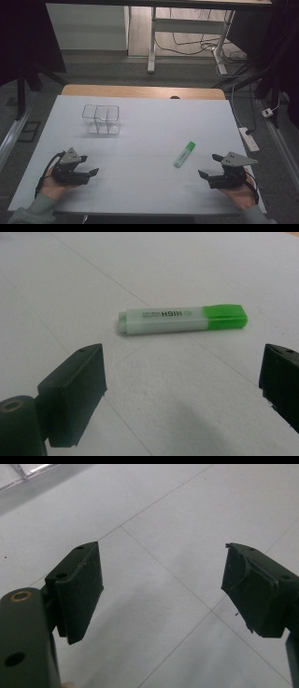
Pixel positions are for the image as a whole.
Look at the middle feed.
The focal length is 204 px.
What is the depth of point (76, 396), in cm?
7.0
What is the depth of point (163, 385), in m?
0.160
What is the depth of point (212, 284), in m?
0.246
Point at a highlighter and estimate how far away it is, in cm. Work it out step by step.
Position in the image: (183, 319)
Edge pixels: (117, 323), (246, 315)
Span in the image = √((246 - 117)² + (323 - 315)²) = 129 px
True span ≈ 12.1 cm
Depth = focal length · true span / span in the image = 204 · 12.1 / 129 = 19.1 cm
